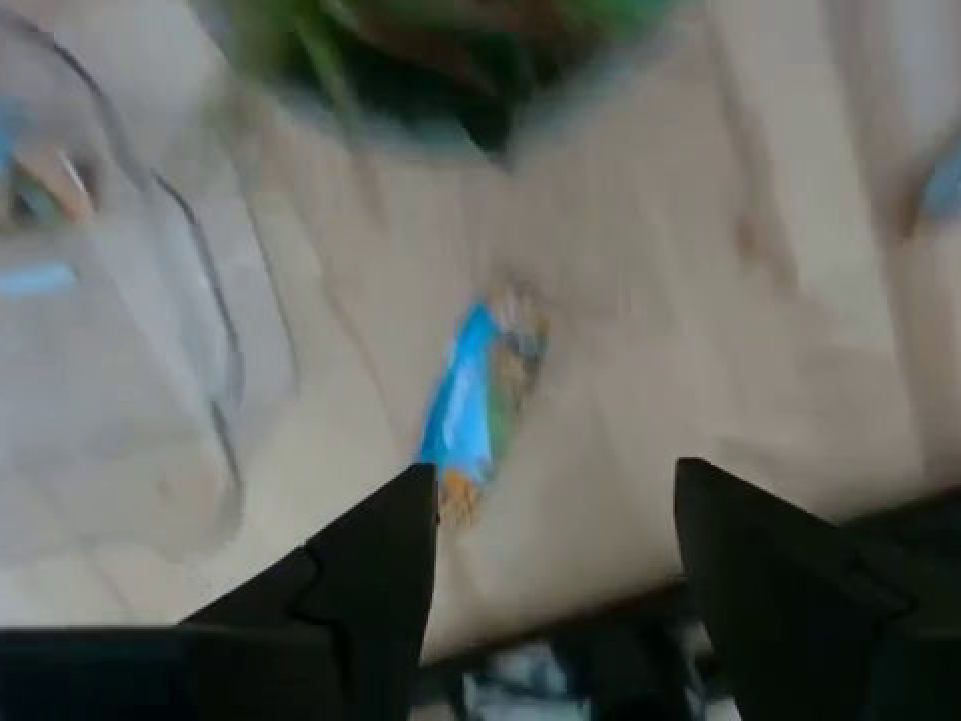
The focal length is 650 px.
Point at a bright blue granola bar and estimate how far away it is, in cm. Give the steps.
Location: (475, 409)
Opposite edges: (435, 389), (517, 419)
Size in the image = √((517 − 435)² + (419 − 389)²) = 87 px
Physical size ≈ 4.3 cm
Depth = focal length × physical size ÷ size in the image = 650 × 4.3 ÷ 87 = 32.1 cm
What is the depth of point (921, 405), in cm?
31.5
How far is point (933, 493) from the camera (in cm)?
32.8
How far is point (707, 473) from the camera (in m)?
0.099
